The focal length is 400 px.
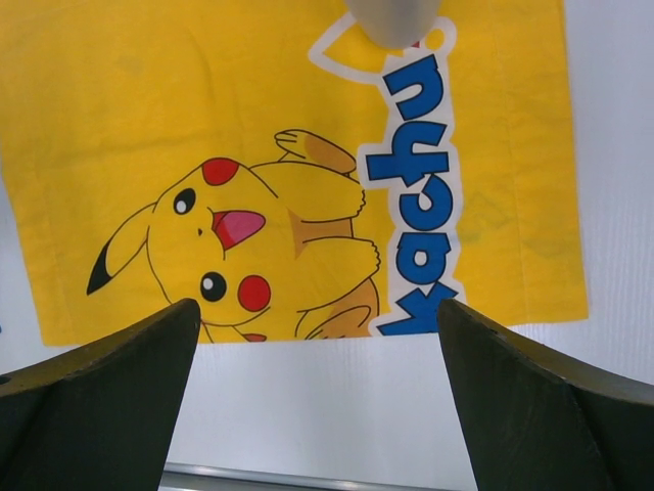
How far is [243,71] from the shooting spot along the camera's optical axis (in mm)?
354

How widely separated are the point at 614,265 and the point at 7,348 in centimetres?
63.0

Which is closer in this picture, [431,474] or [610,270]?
[610,270]

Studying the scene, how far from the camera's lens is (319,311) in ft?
1.22

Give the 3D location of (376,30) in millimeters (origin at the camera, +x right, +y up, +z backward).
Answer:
(36, 159, -288)

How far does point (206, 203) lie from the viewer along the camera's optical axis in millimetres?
380

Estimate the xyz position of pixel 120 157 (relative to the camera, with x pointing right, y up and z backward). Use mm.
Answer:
(-205, 91, -395)

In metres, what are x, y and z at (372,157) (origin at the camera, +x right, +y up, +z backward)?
(0.039, 0.078, -0.341)

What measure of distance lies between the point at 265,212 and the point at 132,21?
21.9cm

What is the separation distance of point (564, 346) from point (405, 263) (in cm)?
14.8

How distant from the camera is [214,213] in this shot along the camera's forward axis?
0.38 m

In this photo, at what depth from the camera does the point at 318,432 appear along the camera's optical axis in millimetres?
393

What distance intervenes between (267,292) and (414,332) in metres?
0.14

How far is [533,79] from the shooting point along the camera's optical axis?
1.003 feet

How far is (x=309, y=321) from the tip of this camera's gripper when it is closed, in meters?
0.23

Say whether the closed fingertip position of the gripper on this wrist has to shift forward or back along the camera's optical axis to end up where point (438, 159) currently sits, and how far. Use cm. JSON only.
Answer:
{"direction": "forward", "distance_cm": 18.0}

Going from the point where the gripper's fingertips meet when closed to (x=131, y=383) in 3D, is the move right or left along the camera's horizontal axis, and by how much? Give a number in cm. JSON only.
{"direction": "left", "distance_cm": 4.4}

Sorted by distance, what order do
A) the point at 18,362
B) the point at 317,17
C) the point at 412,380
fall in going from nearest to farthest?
1. the point at 317,17
2. the point at 412,380
3. the point at 18,362

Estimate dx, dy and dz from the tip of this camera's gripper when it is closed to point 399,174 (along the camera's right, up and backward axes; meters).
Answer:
(0.065, 0.083, -0.190)

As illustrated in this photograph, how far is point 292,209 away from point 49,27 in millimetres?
307

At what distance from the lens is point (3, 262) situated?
0.45m

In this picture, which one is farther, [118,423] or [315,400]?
[315,400]

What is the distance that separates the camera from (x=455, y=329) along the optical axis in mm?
131

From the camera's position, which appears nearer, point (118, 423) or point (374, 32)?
point (118, 423)

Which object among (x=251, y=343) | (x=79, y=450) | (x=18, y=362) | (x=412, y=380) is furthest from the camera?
(x=18, y=362)

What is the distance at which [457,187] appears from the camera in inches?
12.99

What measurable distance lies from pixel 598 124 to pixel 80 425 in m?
0.36
